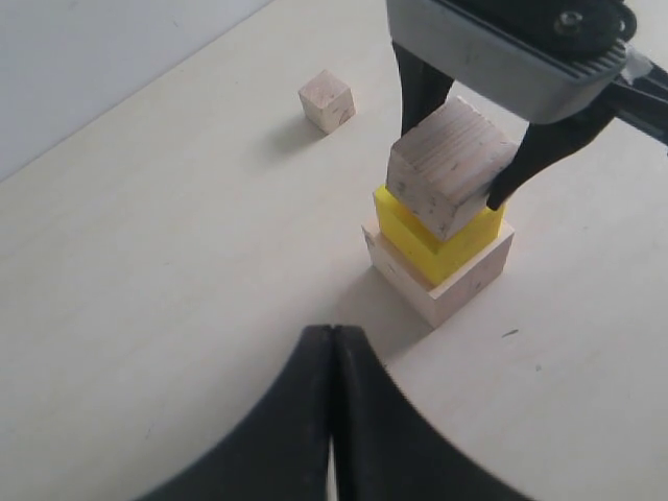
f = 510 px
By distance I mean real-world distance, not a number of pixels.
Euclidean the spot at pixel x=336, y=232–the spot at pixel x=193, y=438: 0.216 m
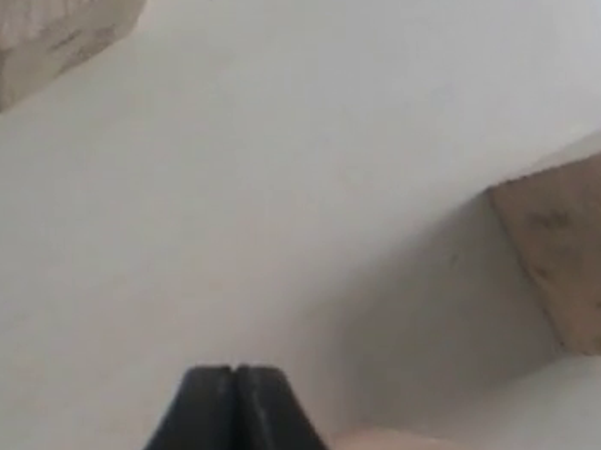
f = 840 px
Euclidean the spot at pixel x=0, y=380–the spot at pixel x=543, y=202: 0.132 m
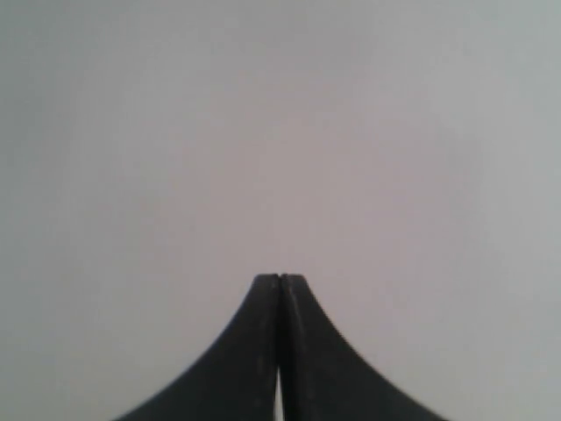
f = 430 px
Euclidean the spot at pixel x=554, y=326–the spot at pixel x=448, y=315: 0.155 m
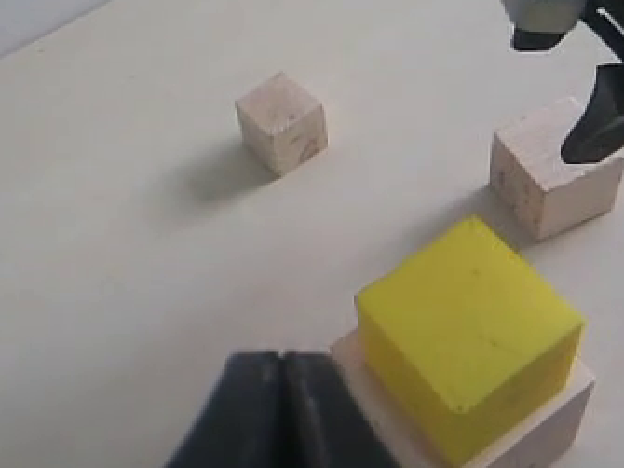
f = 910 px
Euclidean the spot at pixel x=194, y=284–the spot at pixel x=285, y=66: 0.174 m
